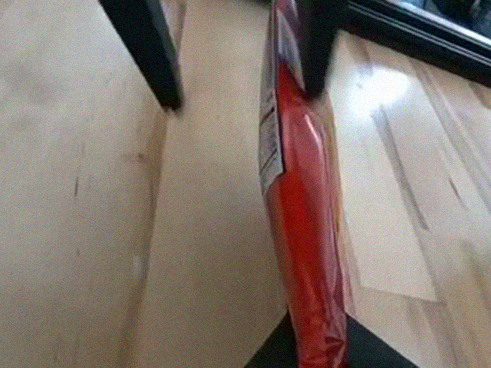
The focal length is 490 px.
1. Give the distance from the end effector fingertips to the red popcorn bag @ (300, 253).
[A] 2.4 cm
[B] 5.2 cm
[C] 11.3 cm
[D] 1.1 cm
A
